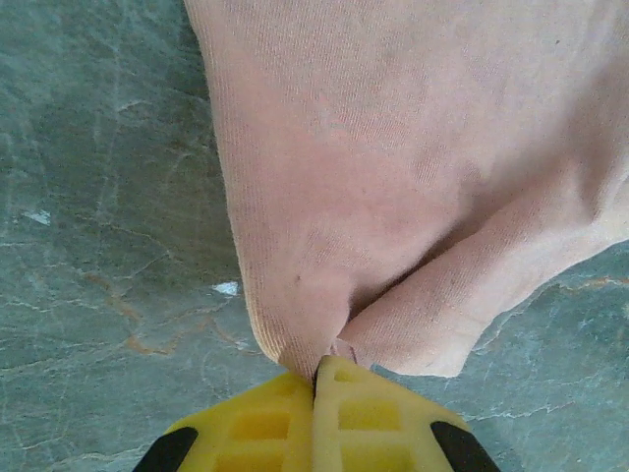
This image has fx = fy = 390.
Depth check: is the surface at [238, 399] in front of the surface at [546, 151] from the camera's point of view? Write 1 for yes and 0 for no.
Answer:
1
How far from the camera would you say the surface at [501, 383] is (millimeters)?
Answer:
191 mm
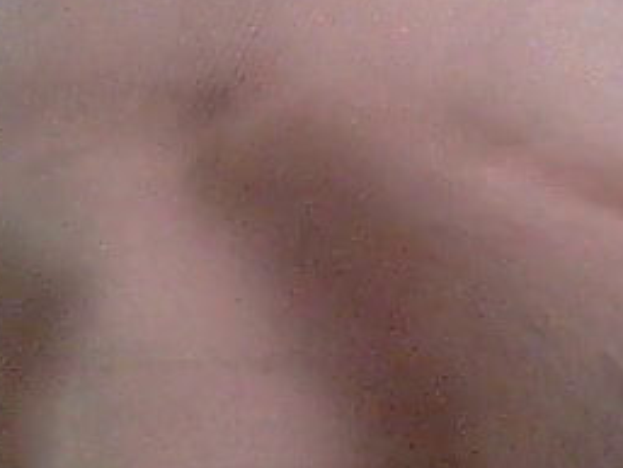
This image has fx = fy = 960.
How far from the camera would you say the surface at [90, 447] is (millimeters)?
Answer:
75 mm
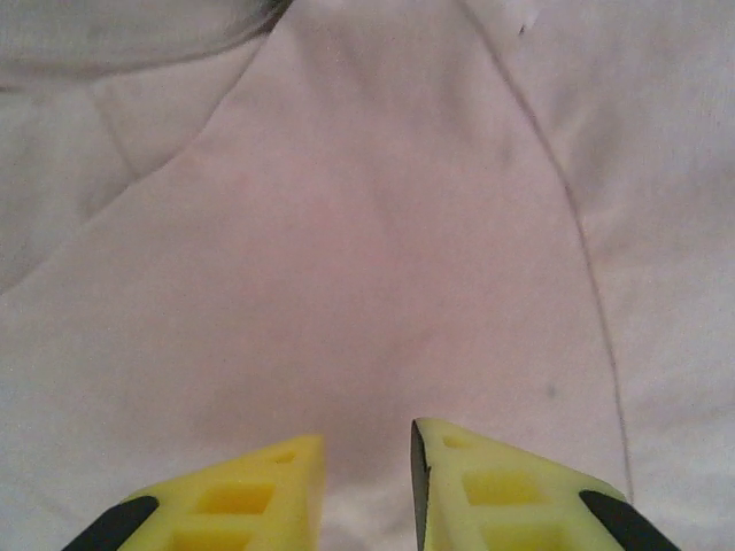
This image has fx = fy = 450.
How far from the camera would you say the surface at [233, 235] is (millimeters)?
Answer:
119 mm
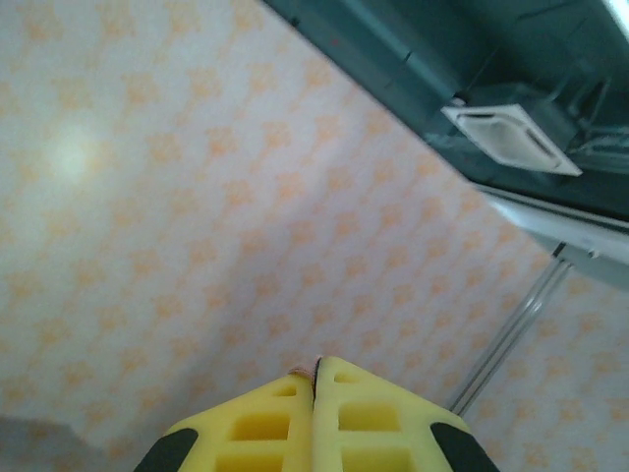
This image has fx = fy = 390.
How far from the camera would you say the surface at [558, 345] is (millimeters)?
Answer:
866 mm
